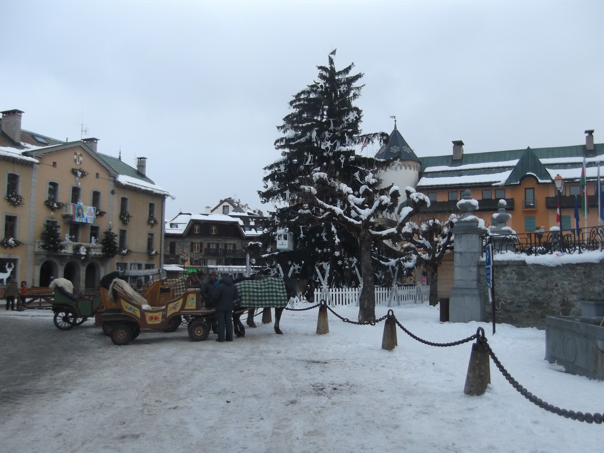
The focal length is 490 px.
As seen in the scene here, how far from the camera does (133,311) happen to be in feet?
39.5

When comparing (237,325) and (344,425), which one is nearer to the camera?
(344,425)

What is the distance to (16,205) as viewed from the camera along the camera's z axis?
32.7m

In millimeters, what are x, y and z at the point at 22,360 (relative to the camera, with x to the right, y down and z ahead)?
(-5737, 2736, 10111)

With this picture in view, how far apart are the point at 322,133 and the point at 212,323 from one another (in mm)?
16028

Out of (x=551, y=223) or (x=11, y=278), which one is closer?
(x=11, y=278)

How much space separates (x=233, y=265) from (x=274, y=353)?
54.8 metres

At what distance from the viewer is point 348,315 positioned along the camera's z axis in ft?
64.0

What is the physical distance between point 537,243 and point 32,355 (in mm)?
14032

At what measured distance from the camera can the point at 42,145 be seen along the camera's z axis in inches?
1521

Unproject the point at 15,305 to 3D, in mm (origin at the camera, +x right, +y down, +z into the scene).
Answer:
(-14918, 4128, 25660)

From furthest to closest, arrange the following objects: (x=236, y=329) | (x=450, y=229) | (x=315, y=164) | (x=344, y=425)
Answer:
(x=315, y=164) → (x=450, y=229) → (x=236, y=329) → (x=344, y=425)

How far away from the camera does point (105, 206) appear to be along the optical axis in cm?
4091

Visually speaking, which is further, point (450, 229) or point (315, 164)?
point (315, 164)

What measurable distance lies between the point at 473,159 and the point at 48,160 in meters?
40.6

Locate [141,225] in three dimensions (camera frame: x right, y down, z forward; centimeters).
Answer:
(-1457, -13, 4476)

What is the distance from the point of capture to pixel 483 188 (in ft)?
158

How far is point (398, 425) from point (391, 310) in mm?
5047

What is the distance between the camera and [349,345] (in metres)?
11.9

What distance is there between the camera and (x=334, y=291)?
22698 mm

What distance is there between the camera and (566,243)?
46.4 feet

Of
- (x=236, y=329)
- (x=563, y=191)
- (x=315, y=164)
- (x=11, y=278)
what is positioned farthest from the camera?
(x=563, y=191)

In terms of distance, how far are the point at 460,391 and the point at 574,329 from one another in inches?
99.2
